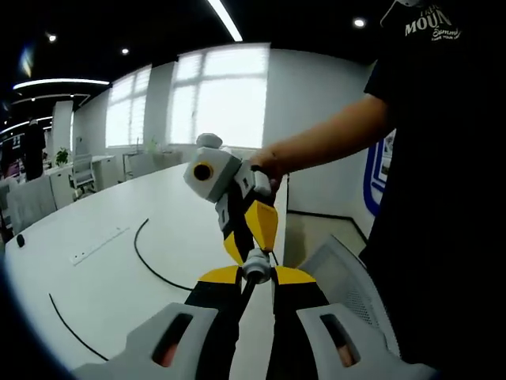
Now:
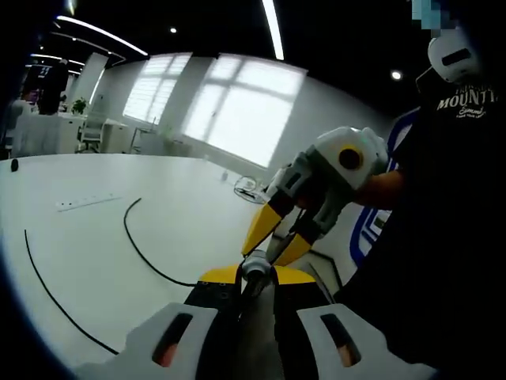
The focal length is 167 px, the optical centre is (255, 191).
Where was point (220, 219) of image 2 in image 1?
hidden
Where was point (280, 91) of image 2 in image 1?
[250, 71]
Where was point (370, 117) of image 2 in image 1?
[346, 70]
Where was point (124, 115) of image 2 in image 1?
[108, 147]
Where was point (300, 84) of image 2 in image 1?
[267, 58]
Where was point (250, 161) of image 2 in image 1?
[242, 147]
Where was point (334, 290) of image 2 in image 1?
[359, 249]
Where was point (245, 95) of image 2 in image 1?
[217, 85]
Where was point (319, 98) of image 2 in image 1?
[290, 66]
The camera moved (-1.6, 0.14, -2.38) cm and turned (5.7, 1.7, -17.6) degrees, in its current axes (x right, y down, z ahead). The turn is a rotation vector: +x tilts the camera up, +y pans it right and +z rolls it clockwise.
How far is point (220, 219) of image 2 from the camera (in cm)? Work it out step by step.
Same point in image 1: hidden, so can't triangulate
Depth by eye ≈ 73.6 cm
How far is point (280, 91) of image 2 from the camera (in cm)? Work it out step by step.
Same point in image 1: (250, 71)
Lens distortion: too large to triangulate
Depth by eye ≈ 224.5 cm
